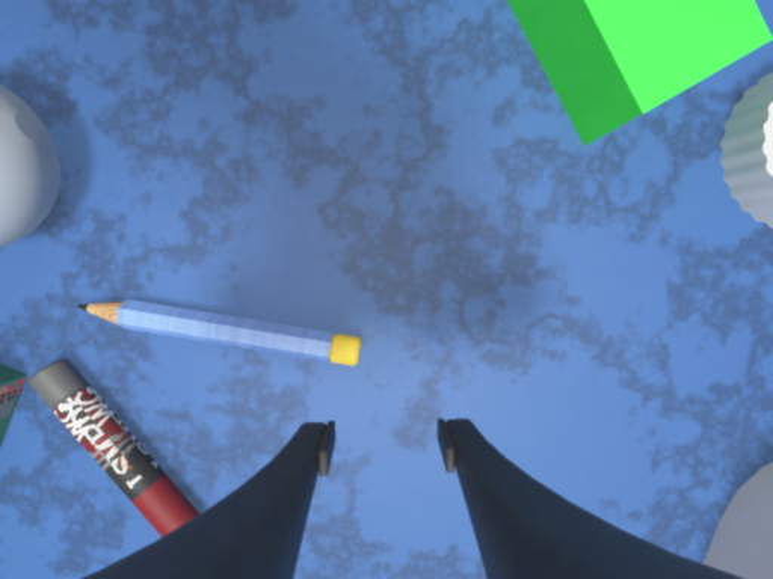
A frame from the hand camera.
(1) Does the spot at pixel column 2, row 324 appear on the left or right relative to the tool tip?
[A] right
[B] left
Solution: [B] left
(2) Across and up/down, how far is the marker @ column 112, row 445 from where the TCP is pointing?
[A] right 9 cm; down 2 cm
[B] left 9 cm; up 2 cm
[C] left 9 cm; down 2 cm
[D] right 9 cm; up 2 cm
Solution: [C] left 9 cm; down 2 cm
(3) Where is the pencil @ column 230, row 330 left-right relative to the gripper fingers, and how far?
[A] right 5 cm
[B] left 5 cm
Solution: [B] left 5 cm
(4) What 3D move, in the hand's own frame, puts the fingertips on the spot at pixel column 384, row 103?
[A] left 0 cm; down 9 cm; forward 6 cm
[B] left 0 cm; up 9 cm; forward 6 cm
Solution: [B] left 0 cm; up 9 cm; forward 6 cm
(5) Would the jaws have to travel up or down in the wrist-cam image to be aimed directly at the pencil @ column 230, row 330?
[A] up
[B] down
Solution: [A] up
(6) How far does the camera sit from the marker @ column 112, row 445?
[A] 7 cm
[B] 15 cm
Solution: [B] 15 cm
(7) Gripper needs to face the spot at pixel column 286, row 148. What's the shift across and up/down?
[A] right 3 cm; up 8 cm
[B] left 3 cm; down 8 cm
[C] left 3 cm; up 8 cm
[D] right 3 cm; down 8 cm
Solution: [C] left 3 cm; up 8 cm
